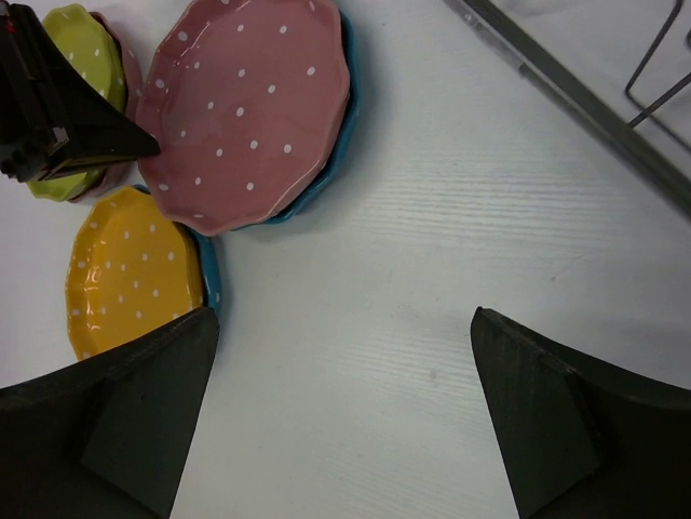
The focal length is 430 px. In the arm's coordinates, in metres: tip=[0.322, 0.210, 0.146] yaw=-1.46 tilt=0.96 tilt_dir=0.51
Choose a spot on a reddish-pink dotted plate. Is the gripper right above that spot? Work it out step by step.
Reddish-pink dotted plate: at (243, 103)
Where the gripper would land: (452, 289)
Gap right in the picture ≈ -0.149 m
Gap up in the picture ≈ 0.136 m
Picture right, in the arm's axes = (cos(yaw), sin(yaw)) = (cos(-1.46), sin(-1.46)) = (0.111, -0.994)
Picture up, in the arm's axes = (-sin(yaw), cos(yaw)) = (0.994, 0.111)
Move = gap right · picture right + gap up · picture up = -0.149 · (0.111, -0.994) + 0.136 · (0.994, 0.111) = (0.119, 0.163) m
New position = tip + move = (0.322, 0.210) + (0.119, 0.163) = (0.441, 0.373) m
Distance to move = √(0.119² + 0.163²) = 0.202 m
Lined up (within 0.02 m)? 0.202 ≥ 0.02, so no
